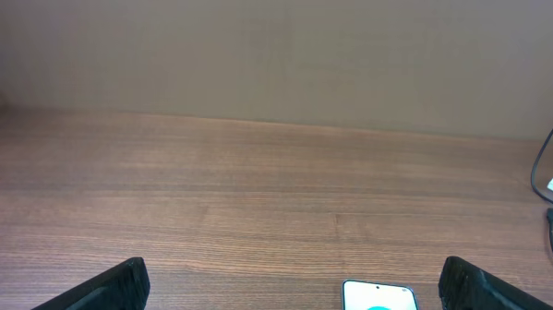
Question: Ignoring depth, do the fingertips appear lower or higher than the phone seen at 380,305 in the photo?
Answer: higher

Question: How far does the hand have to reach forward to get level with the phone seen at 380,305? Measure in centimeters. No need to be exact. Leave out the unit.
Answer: 12

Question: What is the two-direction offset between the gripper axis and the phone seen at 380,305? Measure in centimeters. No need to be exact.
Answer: right 8, down 16

